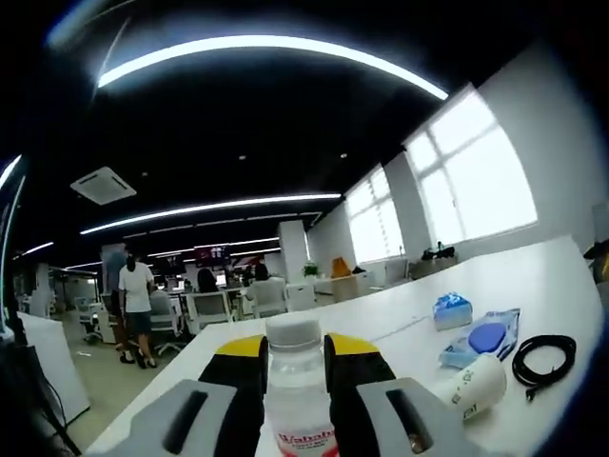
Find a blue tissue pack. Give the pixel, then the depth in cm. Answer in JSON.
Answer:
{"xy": [451, 309], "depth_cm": 35.9}

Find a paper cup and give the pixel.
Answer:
(473, 385)

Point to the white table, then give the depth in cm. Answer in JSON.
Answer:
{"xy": [408, 304], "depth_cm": 69.9}

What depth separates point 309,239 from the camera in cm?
555.3

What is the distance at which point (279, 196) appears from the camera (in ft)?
13.69

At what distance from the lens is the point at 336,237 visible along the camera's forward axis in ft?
17.77

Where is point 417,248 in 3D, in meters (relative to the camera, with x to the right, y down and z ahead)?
(1.847, 0.117, 2.784)

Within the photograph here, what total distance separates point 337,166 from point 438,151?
1.97 m

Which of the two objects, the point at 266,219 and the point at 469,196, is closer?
the point at 469,196

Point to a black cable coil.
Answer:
[543, 354]

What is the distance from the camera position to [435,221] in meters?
2.44

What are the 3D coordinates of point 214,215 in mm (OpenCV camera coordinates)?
(-1994, -602, 4364)

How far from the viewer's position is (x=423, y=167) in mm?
2477

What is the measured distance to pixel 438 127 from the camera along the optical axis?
200.9 cm

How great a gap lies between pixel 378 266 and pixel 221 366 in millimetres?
3718

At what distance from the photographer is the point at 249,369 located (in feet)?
0.23

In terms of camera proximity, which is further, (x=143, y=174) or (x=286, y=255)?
(x=286, y=255)

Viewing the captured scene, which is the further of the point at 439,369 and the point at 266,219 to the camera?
the point at 266,219

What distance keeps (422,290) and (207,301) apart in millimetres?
2435

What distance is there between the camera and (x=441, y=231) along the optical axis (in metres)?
2.35

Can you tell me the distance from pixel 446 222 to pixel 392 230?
1246 millimetres

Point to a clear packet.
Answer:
(484, 336)
